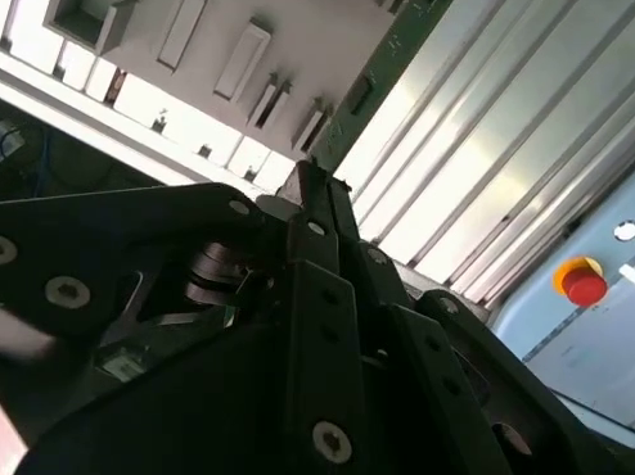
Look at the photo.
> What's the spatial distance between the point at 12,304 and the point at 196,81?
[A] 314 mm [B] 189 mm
A
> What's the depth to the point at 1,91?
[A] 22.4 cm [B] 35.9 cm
B
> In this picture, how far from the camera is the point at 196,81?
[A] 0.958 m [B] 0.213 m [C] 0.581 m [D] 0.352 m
D
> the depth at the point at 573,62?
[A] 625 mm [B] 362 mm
B
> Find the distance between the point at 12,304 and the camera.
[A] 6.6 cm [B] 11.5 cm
A
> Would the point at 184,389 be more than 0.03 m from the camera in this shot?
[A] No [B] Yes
B
